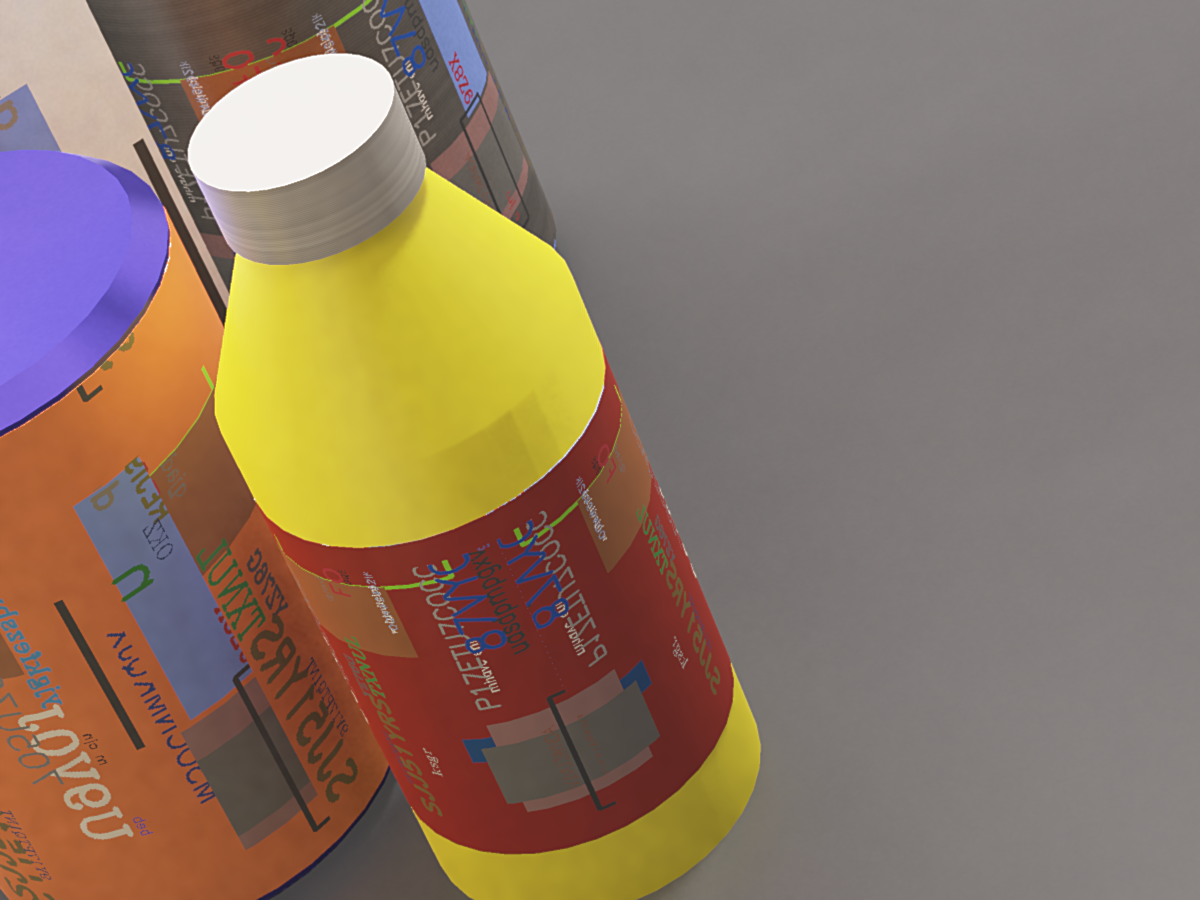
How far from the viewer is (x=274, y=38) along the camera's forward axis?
0.614 metres

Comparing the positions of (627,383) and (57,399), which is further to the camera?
(627,383)

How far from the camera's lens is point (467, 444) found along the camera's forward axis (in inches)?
19.58

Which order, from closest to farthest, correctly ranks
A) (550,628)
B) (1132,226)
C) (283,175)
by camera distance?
(283,175), (550,628), (1132,226)

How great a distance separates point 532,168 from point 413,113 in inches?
1.86

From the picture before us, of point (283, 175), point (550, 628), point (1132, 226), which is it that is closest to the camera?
point (283, 175)

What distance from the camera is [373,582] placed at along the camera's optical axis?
512 millimetres

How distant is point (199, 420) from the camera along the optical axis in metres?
0.536

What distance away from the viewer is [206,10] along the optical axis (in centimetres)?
60.9

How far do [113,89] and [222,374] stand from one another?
0.108m

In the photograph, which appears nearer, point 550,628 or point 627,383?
point 550,628

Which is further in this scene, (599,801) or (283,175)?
(599,801)

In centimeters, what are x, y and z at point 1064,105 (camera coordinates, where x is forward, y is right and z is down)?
(67.2, 8.6, -6.4)

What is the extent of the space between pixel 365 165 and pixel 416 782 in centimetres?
10.9

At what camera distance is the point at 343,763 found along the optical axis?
1.884ft

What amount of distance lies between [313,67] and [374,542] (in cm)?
6.7

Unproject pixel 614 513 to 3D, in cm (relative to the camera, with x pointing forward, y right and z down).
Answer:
(52.0, 0.2, 0.9)

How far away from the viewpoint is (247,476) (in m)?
0.515

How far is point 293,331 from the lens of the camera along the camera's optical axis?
0.496 m

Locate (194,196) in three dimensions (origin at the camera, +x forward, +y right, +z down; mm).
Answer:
(640, -72, -45)

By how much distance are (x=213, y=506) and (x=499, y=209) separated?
0.440 ft

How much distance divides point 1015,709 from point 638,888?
6.5cm

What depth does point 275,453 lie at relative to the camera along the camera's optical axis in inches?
19.82
